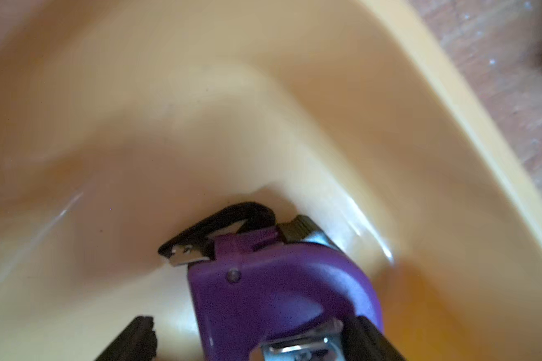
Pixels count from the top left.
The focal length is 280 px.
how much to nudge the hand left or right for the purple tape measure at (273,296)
Right 1 cm
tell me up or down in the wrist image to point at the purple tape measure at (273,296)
Up
